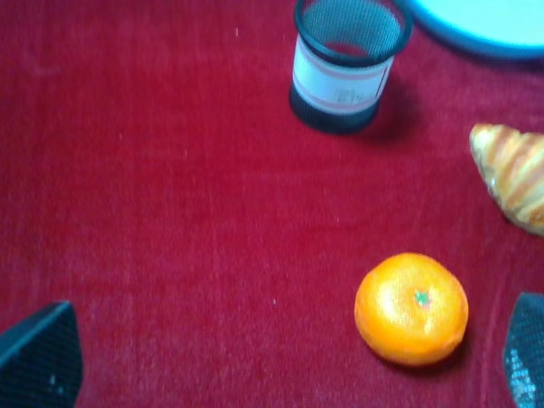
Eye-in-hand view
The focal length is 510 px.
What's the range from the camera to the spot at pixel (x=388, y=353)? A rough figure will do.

~13 in.

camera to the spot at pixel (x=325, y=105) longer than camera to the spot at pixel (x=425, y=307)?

Yes.

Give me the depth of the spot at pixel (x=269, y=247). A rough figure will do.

~16 in.

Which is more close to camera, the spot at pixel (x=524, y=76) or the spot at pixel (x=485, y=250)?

The spot at pixel (x=485, y=250).

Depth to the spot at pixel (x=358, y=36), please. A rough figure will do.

~17 in.

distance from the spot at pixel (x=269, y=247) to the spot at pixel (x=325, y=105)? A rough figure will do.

~5 in.

